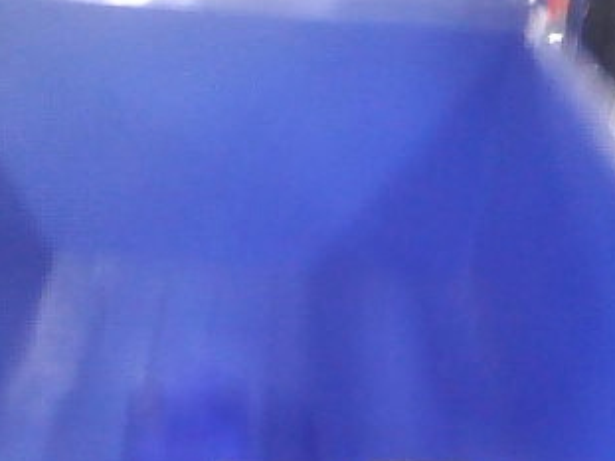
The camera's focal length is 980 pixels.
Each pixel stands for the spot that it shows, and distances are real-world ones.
As the crow flies, point (x=40, y=216) to point (x=540, y=408) is 31.0 cm.
The z-distance from the camera to point (x=36, y=279) is 56.6 cm.
Along the camera's viewing axis, point (x=285, y=392) is 49.0 cm out.
Looking at point (x=540, y=408) and point (x=40, y=216), what sits nearer the lens is point (x=540, y=408).
The photo places point (x=562, y=333) at a depth of 41.4 cm.
The distance separating point (x=175, y=198) and point (x=56, y=82) is roughly 9.1 cm.
Point (x=56, y=82) lies at roughly 54.2 cm from the camera.
